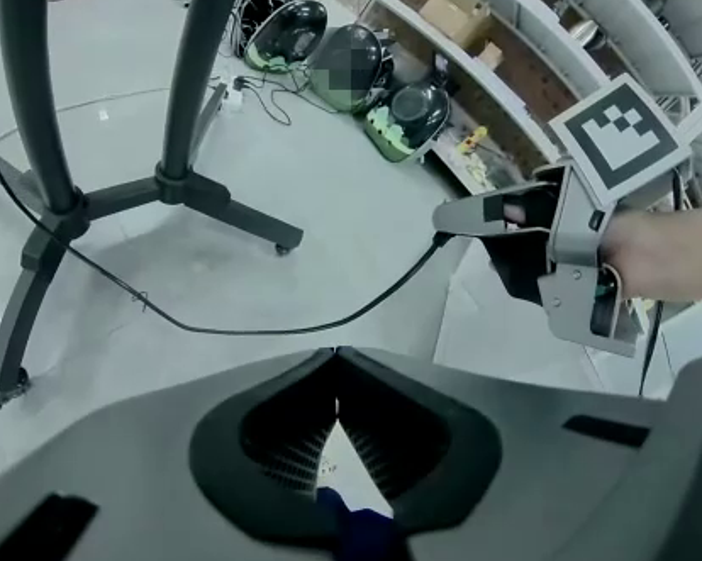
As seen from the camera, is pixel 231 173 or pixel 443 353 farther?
pixel 443 353

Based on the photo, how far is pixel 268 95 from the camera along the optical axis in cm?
84.3

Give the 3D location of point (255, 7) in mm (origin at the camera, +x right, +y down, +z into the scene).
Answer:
(-394, -1145, 664)

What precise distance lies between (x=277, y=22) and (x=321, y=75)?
32.8 cm

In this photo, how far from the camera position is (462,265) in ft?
3.612

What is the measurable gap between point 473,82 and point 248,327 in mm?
2002

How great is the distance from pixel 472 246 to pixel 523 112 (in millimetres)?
713

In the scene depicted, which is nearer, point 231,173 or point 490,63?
point 231,173

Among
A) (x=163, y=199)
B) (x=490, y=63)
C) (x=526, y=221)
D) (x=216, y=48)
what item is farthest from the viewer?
(x=490, y=63)

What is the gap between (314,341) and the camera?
1.900 ft

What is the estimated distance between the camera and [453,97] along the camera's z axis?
1.498 meters

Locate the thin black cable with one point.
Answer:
[255, 333]

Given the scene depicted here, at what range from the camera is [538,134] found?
0.976 meters

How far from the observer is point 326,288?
65.3cm

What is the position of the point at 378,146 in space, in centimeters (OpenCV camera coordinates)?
(14.6, -64.5, 113.5)

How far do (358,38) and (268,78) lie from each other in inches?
17.64

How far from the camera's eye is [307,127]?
0.904 metres

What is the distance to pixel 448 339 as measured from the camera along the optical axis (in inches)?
29.76
